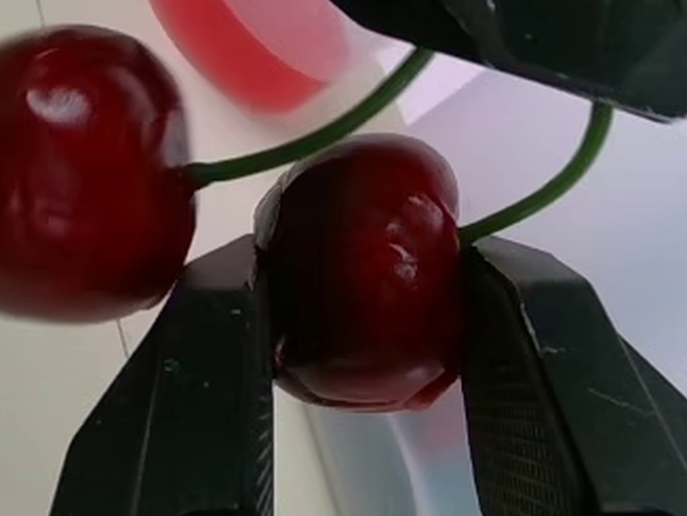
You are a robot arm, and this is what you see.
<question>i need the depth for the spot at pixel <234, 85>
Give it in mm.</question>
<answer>Roughly 497 millimeters</answer>
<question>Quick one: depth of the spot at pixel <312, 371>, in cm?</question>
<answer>Roughly 9.0 centimeters</answer>
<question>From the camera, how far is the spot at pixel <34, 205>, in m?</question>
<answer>Roughly 0.080 meters</answer>
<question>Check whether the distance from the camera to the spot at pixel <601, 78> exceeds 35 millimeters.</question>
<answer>Yep</answer>
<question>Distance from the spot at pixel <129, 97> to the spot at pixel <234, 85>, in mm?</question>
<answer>Roughly 422 millimeters</answer>
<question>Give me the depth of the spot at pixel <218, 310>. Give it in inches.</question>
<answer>Roughly 3.0 inches</answer>
